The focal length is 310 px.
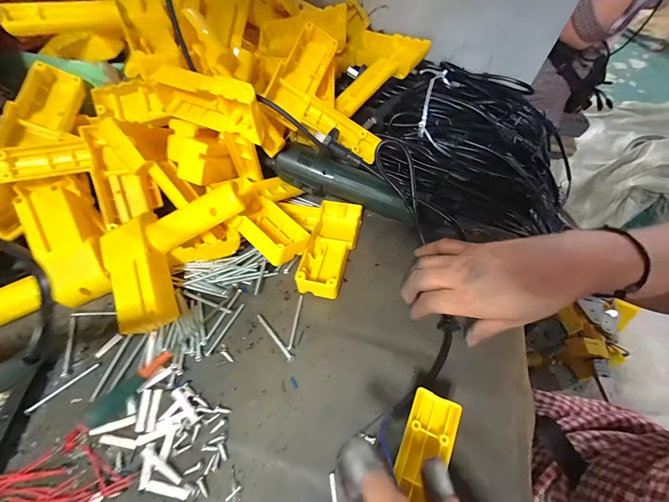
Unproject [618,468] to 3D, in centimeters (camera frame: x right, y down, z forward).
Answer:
(22.2, 17.1, 24.1)

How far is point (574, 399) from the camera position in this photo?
388 mm

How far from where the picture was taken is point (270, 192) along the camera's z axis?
364 millimetres

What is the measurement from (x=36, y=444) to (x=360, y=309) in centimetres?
28.8

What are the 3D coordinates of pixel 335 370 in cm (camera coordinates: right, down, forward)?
(0.1, 10.8, 27.9)

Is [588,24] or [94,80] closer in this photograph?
[94,80]

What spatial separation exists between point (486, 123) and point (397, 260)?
23.6 cm

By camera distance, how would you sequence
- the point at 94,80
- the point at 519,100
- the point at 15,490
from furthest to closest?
the point at 519,100
the point at 94,80
the point at 15,490

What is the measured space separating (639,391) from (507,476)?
125.1 cm

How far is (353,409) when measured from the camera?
26.0 cm

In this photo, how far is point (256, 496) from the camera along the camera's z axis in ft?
0.748

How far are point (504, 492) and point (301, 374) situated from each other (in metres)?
0.179

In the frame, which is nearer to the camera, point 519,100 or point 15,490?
point 15,490

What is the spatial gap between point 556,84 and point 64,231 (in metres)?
1.123

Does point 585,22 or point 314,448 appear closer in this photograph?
point 314,448

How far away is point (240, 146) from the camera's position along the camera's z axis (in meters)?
0.337

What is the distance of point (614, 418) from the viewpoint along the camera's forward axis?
351mm

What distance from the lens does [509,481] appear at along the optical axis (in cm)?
23.5

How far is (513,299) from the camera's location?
0.223 meters

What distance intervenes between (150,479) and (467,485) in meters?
0.240

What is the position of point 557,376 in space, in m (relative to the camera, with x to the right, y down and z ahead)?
(0.663, 0.375, 0.916)

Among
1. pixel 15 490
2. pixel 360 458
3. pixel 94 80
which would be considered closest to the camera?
pixel 360 458

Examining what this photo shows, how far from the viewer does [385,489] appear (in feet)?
0.509
